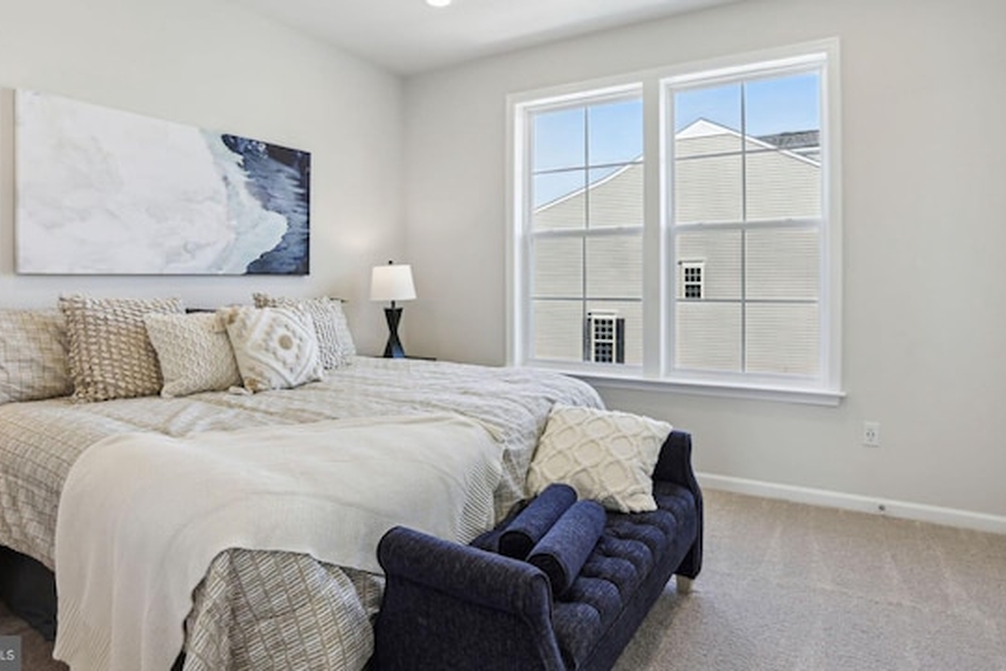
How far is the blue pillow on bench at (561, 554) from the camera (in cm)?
161.2
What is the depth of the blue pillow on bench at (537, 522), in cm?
171.7
